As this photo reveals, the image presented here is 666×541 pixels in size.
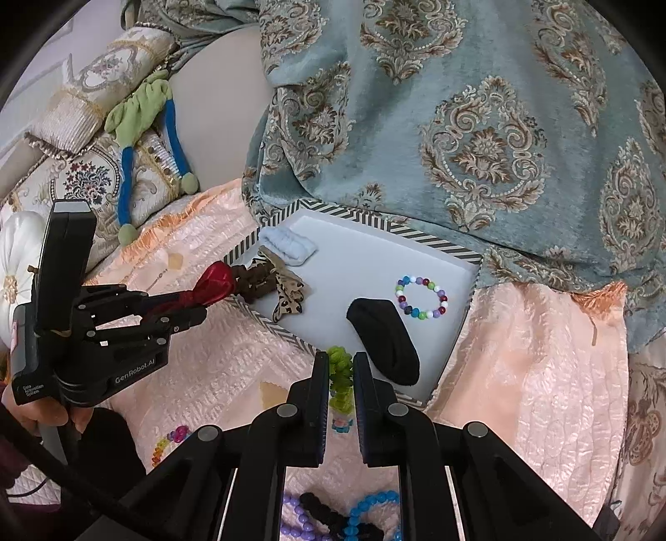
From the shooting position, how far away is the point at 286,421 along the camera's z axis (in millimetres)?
67

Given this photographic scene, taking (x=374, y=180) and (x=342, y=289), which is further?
(x=374, y=180)

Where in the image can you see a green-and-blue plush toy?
[146, 108]

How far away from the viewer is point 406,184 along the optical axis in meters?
0.38

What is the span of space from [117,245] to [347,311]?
0.73 metres

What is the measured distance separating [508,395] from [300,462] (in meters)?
0.26

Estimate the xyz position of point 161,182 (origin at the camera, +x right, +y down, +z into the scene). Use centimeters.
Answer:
(-56.3, -36.5, 63.4)

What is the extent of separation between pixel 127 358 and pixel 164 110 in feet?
2.99

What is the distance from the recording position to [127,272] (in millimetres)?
438

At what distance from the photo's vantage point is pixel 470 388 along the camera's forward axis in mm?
218

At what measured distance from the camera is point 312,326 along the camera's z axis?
12.07 inches

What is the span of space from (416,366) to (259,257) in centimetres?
29.4

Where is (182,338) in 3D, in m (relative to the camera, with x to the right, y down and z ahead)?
(-0.209, 0.060, 0.302)

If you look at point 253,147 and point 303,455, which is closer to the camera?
point 303,455

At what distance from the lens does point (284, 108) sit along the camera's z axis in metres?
0.37

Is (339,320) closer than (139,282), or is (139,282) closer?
(339,320)

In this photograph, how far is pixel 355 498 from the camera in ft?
0.57

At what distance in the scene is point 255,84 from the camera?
422 mm
